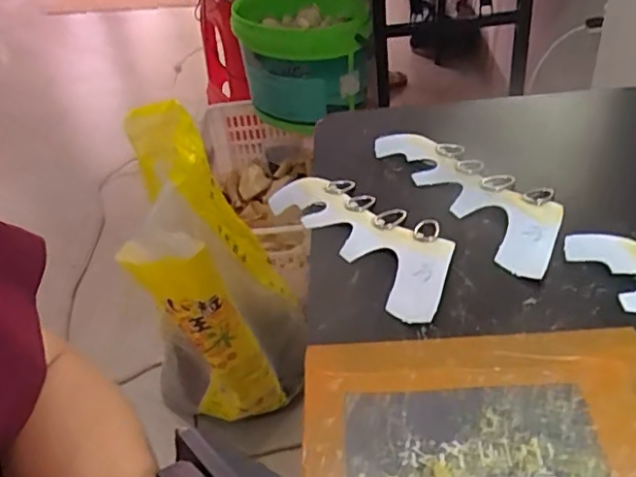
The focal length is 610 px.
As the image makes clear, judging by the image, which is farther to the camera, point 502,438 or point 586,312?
point 586,312

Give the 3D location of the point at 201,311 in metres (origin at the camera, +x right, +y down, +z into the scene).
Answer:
(-0.169, 0.106, 0.878)

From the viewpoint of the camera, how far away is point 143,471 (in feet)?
0.96

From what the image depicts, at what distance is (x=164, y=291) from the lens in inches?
33.79

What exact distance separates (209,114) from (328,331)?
1.38m

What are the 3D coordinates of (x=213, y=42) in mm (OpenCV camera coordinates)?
(-368, -693, 2144)

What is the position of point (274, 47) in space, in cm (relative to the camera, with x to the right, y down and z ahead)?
(-10.2, -45.2, 143.2)

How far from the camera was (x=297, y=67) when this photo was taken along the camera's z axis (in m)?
1.40

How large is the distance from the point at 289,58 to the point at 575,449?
47.31 inches

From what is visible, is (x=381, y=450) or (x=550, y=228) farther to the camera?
(x=550, y=228)

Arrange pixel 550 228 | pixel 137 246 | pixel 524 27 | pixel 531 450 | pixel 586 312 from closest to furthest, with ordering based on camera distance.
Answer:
pixel 531 450
pixel 586 312
pixel 550 228
pixel 137 246
pixel 524 27

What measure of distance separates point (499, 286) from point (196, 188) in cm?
60.3

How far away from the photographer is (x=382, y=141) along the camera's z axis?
612mm

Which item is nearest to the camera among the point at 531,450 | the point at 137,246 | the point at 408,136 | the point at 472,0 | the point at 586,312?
the point at 531,450

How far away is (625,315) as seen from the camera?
1.380ft

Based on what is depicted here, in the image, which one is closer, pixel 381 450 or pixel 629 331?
pixel 381 450

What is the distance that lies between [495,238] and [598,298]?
93 mm

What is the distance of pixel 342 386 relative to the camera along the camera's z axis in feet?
1.30

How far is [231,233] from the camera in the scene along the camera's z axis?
1.05 meters

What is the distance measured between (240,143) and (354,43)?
559mm

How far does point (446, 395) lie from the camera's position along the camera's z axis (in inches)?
15.09

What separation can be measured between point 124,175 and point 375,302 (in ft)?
6.06

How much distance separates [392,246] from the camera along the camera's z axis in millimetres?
497
